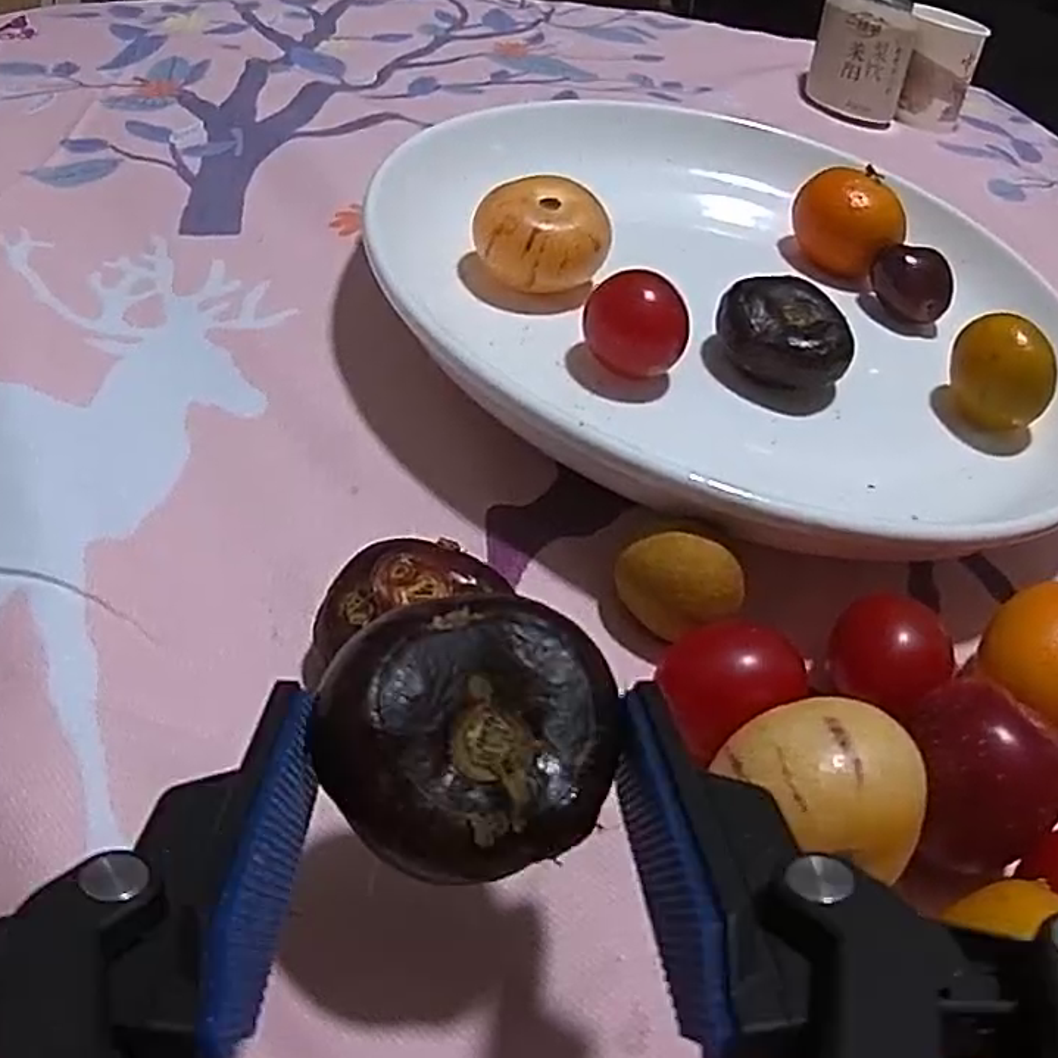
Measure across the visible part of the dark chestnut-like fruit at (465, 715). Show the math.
Physical size ≈ 3.6 cm
Endpoints: (465, 599), (465, 882)
Size in the image = 882 - 599 = 283 px
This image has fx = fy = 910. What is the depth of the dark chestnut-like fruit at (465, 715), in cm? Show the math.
Depth = focal length * physical size / size in the image = 910 * 3.6 / 283 = 11.6 cm
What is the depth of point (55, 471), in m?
0.204
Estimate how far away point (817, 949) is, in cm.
6.8
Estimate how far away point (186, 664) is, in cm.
17.4
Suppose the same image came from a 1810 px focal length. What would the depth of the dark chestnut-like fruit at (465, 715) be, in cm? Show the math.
Depth = focal length * physical size / size in the image = 1810 * 3.6 / 283 = 23.0 cm
